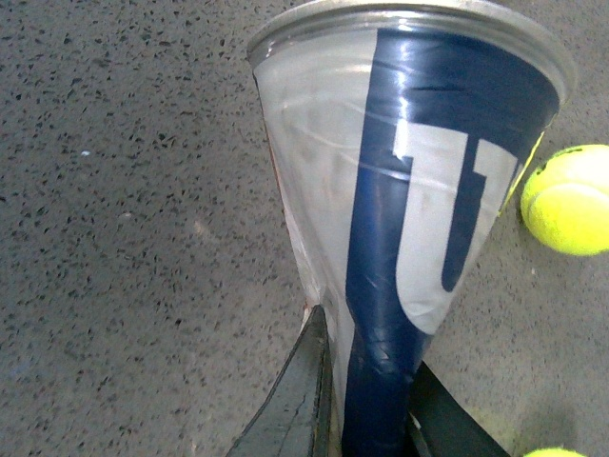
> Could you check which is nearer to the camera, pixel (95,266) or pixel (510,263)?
pixel (95,266)
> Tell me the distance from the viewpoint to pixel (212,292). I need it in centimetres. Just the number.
17.2
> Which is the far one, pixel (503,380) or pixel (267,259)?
pixel (503,380)
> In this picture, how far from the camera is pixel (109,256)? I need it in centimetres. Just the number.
15.4
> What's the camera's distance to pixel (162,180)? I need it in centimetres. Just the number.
16.3
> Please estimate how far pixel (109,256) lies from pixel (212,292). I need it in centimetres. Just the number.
4.5
